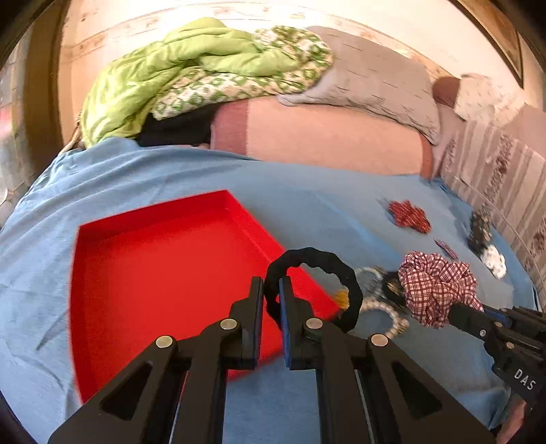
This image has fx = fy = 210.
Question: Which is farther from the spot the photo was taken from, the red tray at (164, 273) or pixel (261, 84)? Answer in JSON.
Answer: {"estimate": "pixel (261, 84)"}

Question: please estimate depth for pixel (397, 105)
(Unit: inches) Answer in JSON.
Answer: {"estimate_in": 20.8}

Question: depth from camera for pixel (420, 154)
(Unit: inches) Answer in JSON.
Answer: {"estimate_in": 23.7}

